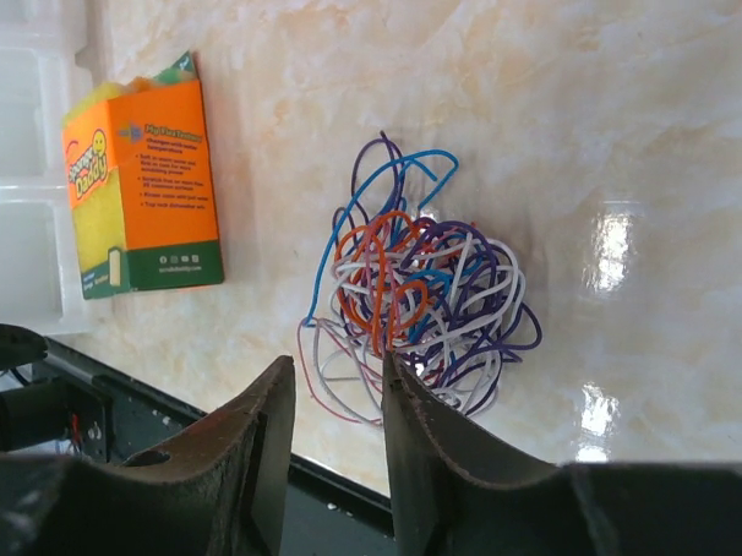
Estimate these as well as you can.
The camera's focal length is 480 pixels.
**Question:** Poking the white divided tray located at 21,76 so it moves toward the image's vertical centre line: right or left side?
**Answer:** left

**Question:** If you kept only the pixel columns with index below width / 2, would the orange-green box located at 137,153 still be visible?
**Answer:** yes

